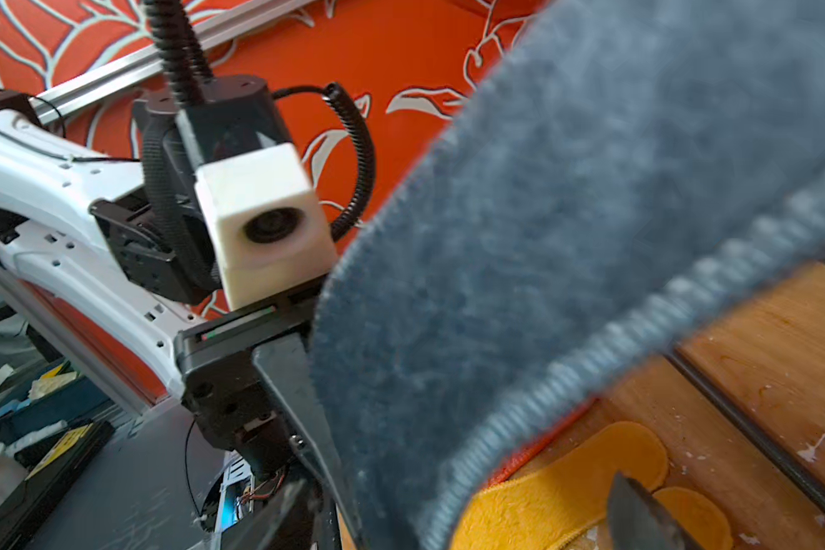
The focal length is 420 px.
**Say whether the mustard yellow insole @ (524, 516) is less than 4 inches from the pincer tips.**
Nope

